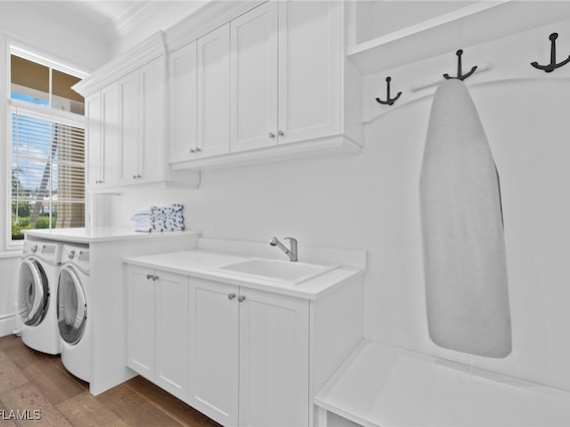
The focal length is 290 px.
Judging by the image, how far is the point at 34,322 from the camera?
2385 mm

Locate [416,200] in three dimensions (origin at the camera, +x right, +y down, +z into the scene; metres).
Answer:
(0.73, -0.07, 1.55)

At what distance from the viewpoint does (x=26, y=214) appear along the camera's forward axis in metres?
3.00

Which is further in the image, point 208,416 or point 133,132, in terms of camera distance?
point 133,132

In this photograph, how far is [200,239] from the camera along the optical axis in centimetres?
253

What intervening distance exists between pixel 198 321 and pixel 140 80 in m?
2.10

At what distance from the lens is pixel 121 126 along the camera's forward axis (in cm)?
272

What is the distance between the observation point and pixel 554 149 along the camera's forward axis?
122 cm

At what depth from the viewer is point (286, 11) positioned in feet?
5.29

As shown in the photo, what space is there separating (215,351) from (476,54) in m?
1.99

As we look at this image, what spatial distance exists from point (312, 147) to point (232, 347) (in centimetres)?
112

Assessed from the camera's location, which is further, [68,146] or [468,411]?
[68,146]

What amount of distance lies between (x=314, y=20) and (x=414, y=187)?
1.05 meters

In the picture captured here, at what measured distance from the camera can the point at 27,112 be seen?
9.82 ft

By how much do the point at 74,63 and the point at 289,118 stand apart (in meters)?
3.12

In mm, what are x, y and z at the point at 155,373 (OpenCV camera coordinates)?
(-808, 999, 1814)

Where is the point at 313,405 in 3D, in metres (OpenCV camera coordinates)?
(0.12, 0.80, 1.19)

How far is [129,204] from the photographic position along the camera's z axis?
3.30 meters

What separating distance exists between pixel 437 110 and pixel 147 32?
3.26 metres

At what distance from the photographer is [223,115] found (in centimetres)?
195

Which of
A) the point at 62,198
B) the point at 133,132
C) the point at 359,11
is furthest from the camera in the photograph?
the point at 62,198

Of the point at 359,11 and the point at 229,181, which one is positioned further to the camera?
the point at 229,181

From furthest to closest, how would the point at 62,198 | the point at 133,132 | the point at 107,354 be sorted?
1. the point at 62,198
2. the point at 133,132
3. the point at 107,354
